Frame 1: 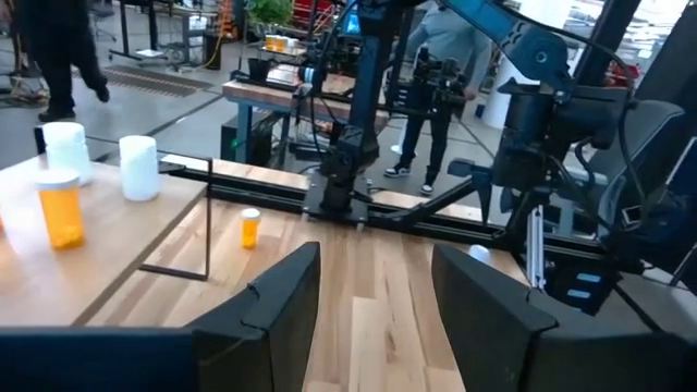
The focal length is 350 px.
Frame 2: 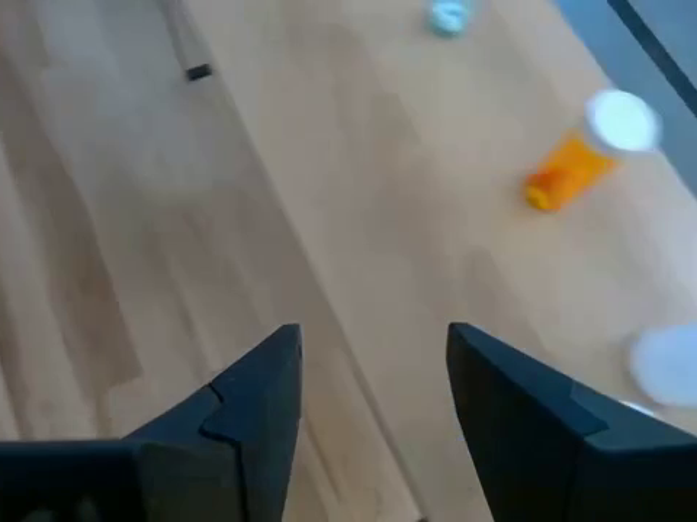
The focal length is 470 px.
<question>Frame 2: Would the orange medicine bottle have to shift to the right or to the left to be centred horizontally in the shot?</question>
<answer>left</answer>
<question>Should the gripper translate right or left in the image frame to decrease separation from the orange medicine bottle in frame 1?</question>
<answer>left</answer>
